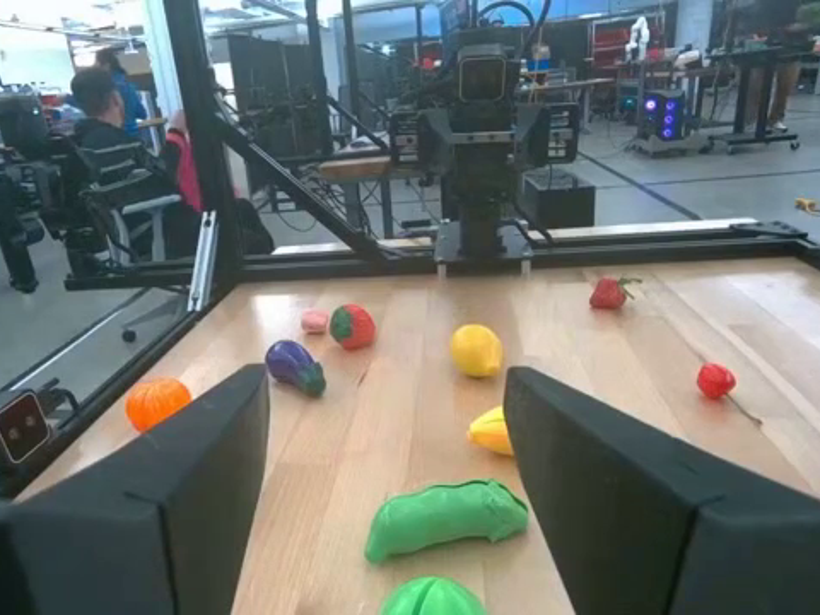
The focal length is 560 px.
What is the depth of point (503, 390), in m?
0.459
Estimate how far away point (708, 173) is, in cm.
410.9
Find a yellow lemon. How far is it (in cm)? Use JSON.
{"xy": [474, 342], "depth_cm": 47.0}
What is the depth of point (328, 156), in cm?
226.7
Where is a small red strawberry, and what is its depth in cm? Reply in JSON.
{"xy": [610, 296], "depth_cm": 57.8}
